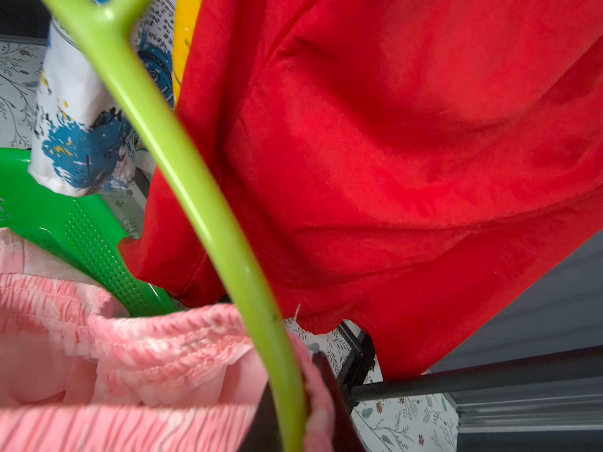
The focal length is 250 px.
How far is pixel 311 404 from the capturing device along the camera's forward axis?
0.225ft

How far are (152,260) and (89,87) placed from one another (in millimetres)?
124

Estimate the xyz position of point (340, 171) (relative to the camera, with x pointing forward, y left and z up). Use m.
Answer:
(0.172, -0.027, 0.035)

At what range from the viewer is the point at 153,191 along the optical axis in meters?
0.17

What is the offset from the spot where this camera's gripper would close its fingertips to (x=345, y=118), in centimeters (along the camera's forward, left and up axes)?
(5.7, -2.5, 11.0)

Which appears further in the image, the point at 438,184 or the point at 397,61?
the point at 438,184

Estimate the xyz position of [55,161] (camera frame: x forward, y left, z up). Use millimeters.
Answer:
(197, 190, 46)

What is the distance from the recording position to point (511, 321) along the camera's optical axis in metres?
0.50

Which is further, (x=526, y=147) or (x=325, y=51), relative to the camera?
(x=526, y=147)

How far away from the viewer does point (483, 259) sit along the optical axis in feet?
1.00

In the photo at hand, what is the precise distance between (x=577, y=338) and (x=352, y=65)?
62.7 cm

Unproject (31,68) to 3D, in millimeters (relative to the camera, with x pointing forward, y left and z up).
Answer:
(420, 448, 243)

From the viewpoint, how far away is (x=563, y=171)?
19.9 centimetres

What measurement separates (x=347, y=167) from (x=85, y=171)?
0.21 m

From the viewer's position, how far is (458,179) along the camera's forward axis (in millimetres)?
200

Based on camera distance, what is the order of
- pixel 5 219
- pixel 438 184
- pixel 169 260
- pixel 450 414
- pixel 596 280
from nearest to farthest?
pixel 438 184, pixel 169 260, pixel 5 219, pixel 596 280, pixel 450 414

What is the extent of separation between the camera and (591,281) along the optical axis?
0.41 meters

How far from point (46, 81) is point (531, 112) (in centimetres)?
33.2

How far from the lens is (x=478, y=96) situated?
14.1 cm

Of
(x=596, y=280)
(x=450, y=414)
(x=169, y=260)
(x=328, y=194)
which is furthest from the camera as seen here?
(x=450, y=414)

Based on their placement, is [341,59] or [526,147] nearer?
[341,59]

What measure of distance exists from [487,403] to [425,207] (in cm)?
66.9

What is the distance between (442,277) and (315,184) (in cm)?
25.9

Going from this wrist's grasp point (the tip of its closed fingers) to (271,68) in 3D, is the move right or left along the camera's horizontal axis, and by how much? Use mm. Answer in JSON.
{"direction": "left", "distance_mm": 18}

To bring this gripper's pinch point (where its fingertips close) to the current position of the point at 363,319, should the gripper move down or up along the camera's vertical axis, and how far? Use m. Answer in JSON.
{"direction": "down", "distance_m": 0.105}

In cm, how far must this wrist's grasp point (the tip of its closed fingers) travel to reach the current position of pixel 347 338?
45.9

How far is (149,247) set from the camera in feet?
0.68
